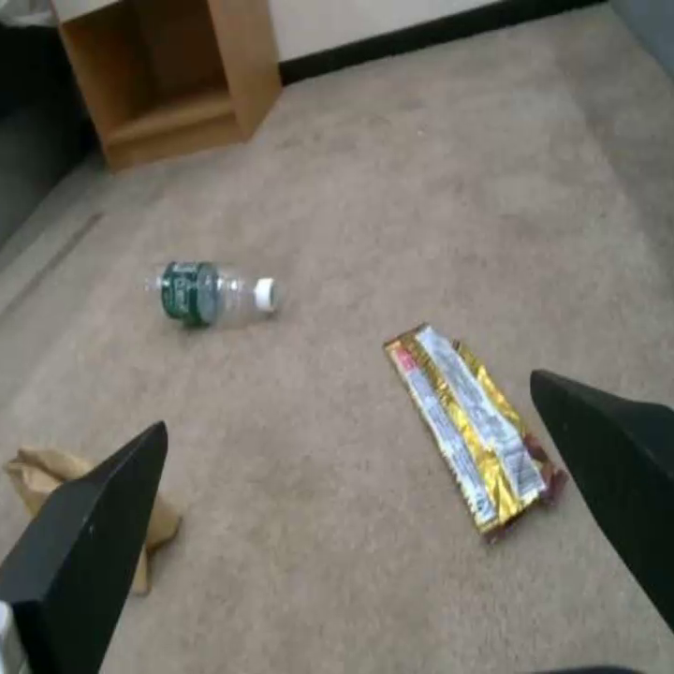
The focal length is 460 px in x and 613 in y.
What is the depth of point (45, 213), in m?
1.095
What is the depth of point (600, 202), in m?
0.552
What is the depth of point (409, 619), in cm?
30.6
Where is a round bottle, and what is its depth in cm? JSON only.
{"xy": [212, 295], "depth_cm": 57.6}
